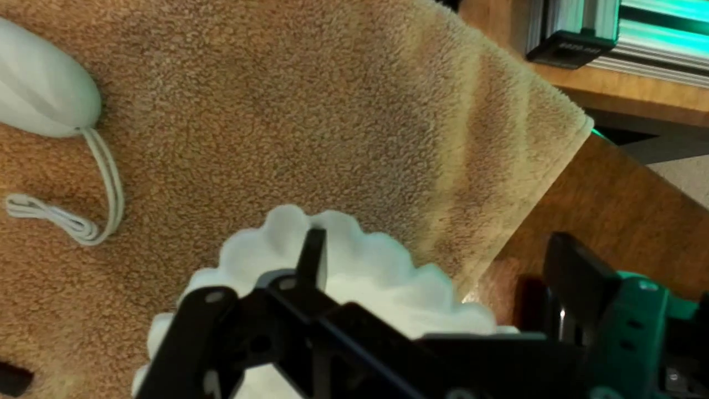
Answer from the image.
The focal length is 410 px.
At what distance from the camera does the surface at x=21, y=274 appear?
About 18.4 cm from the camera.
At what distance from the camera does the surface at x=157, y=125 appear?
About 19.3 cm from the camera.
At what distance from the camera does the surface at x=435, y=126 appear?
About 21.1 cm from the camera.
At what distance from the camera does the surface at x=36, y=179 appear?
About 18.7 cm from the camera.
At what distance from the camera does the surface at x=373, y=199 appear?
About 20.7 cm from the camera.
